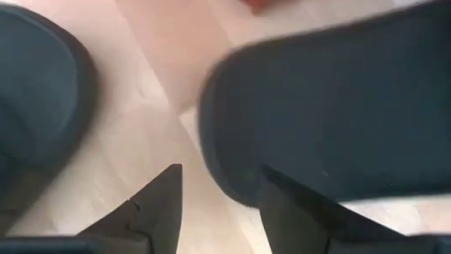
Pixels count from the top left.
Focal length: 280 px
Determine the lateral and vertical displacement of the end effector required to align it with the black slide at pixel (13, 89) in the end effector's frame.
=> left 0.110 metres and up 0.024 metres
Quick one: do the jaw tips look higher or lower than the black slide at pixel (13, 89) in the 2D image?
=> lower
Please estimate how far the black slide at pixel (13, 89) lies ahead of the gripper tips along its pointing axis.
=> about 0.050 metres
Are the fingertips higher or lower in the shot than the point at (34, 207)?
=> higher
